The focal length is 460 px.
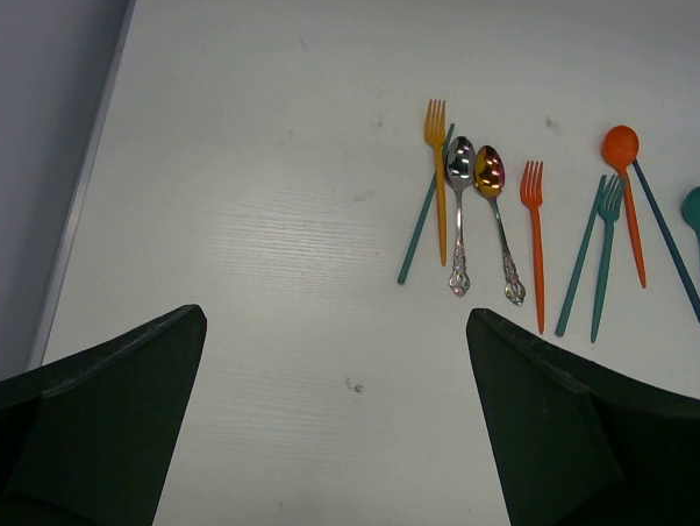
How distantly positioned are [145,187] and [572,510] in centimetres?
46.0

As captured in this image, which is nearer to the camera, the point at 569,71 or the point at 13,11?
the point at 13,11

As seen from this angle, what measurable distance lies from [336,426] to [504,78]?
412 millimetres

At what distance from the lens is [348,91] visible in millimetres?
492

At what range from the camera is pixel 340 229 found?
452 millimetres

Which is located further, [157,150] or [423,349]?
[157,150]

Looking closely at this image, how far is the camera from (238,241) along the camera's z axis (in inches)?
17.47

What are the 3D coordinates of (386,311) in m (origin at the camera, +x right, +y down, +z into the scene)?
(0.035, 0.046, 0.435)

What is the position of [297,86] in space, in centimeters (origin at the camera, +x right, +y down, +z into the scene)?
(-5.7, -19.0, 49.0)

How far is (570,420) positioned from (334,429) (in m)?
0.351

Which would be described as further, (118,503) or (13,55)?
(13,55)

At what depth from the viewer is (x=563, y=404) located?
3.25 inches

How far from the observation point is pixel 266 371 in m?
0.415

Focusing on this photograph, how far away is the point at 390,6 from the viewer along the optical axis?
1.720ft

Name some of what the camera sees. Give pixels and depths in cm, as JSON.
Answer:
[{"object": "orange fork", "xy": [436, 164], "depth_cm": 47.2}, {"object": "gold spoon", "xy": [490, 176], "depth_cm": 45.8}, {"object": "teal fork", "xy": [607, 246], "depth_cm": 46.1}, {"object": "silver spoon", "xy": [459, 170], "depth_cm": 45.9}, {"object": "orange spoon", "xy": [622, 153], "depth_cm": 47.8}]

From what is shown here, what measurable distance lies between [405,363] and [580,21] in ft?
1.495

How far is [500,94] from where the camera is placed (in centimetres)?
50.2

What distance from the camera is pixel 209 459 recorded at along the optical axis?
39.3cm
